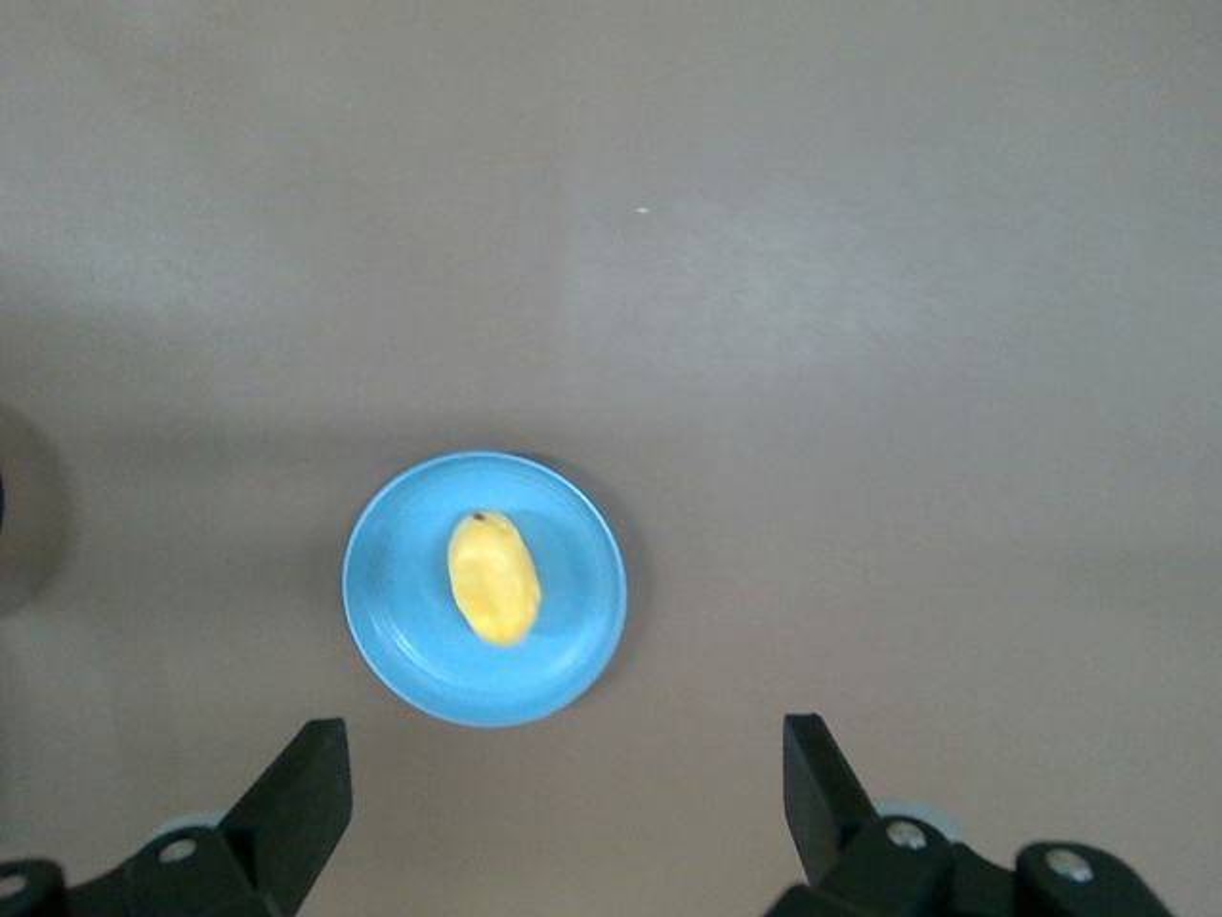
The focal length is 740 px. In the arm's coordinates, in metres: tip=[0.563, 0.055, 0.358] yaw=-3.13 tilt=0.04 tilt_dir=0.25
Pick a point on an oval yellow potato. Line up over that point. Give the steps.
Oval yellow potato: at (493, 581)
Spot straight below the gripper: (614, 482)
Error right in the image ~ -0.075 m
Error up in the image ~ -0.052 m
Image right, in the arm's axes = (cos(yaw), sin(yaw)) = (cos(-3.13), sin(-3.13)) = (-1.000, -0.012)
Image up, in the arm's axes = (-sin(yaw), cos(yaw)) = (0.012, -1.000)
Move = error right * image right + error up * image up = -0.075 * (-1.000, -0.012) + (-0.052) * (0.012, -1.000) = (0.074, 0.053) m
Goal = tip + move = (0.563, 0.055) + (0.074, 0.053) = (0.637, 0.108) m
Length of the move = sqrt(0.074**2 + 0.053**2) = 0.091 m
Lined up to begin with (within 0.02 m)? 0.091 >= 0.02, so no
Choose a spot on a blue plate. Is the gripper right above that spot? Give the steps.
Blue plate: at (413, 635)
Spot straight below the gripper: (614, 482)
Error right in the image ~ -0.146 m
Error up in the image ~ -0.109 m
Image right, in the arm's axes = (cos(yaw), sin(yaw)) = (cos(-3.13), sin(-3.13)) = (-1.000, -0.012)
Image up, in the arm's axes = (-sin(yaw), cos(yaw)) = (0.012, -1.000)
Move = error right * image right + error up * image up = -0.146 * (-1.000, -0.012) + (-0.109) * (0.012, -1.000) = (0.145, 0.111) m
Goal = tip + move = (0.563, 0.055) + (0.145, 0.111) = (0.708, 0.166) m
Length of the move = sqrt(0.145**2 + 0.111**2) = 0.183 m
Lined up (within 0.02 m)? 0.183 >= 0.02, so no
